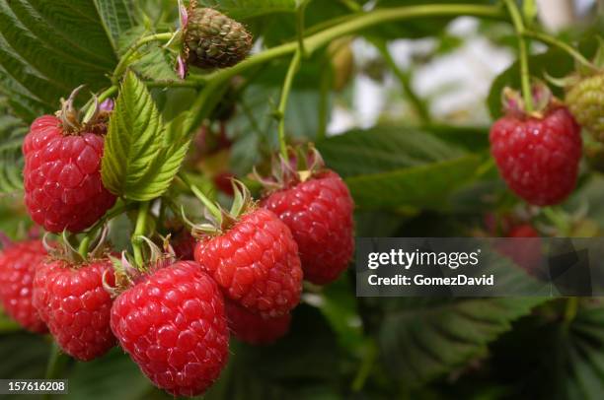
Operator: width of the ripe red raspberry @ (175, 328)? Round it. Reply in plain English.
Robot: 2 centimeters or so.
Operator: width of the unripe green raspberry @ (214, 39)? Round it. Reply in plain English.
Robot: 1 centimeter or so.
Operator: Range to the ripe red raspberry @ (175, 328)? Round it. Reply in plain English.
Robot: It's roughly 19 centimeters from the lens.
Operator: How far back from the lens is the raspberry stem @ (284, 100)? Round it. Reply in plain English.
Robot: About 23 centimeters.
